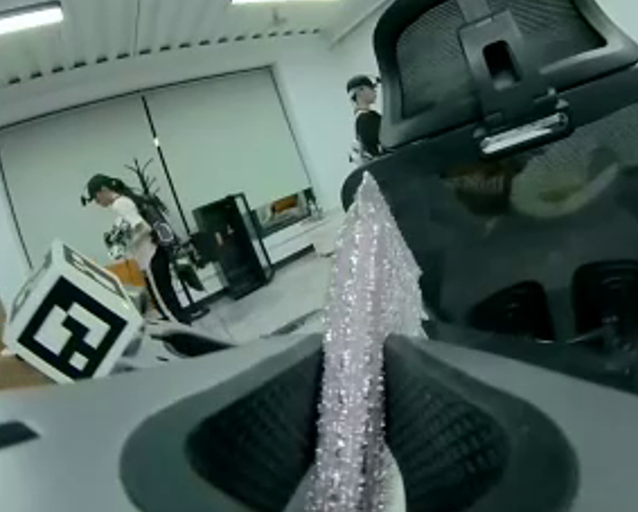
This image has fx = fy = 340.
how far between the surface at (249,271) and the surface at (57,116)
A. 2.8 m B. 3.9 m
A
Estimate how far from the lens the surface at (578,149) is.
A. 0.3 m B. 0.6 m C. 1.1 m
A
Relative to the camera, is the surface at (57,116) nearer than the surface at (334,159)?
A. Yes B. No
A
